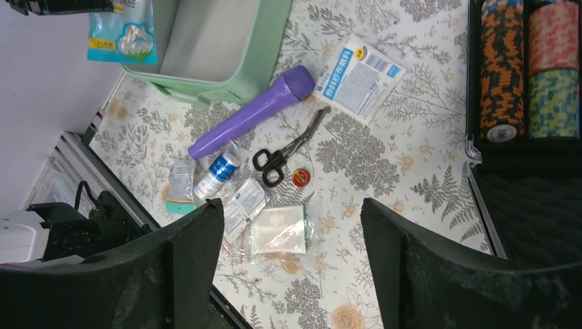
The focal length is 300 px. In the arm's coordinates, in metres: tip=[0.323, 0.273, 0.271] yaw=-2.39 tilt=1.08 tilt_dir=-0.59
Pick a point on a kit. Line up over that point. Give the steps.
Kit: at (524, 143)
Going straight down, the gripper lands at: (374, 210)
Gap right in the image ≈ 0.164 m
Gap up in the image ≈ 0.067 m
Image right, in the arm's axes = (cos(yaw), sin(yaw)) = (cos(-2.39), sin(-2.39)) = (-0.731, -0.683)
Image up, in the arm's axes = (-sin(yaw), cos(yaw)) = (0.683, -0.731)
Move = gap right × image right + gap up × image up = 0.164 × (-0.731, -0.683) + 0.067 × (0.683, -0.731) = (-0.074, -0.161) m
New position = tip + move = (0.323, 0.273) + (-0.074, -0.161) = (0.249, 0.112) m
Distance to move = √((-0.074)² + (-0.161)²) = 0.177 m
Lined up already (within 0.02 m)? 0.177 ≥ 0.02, so no
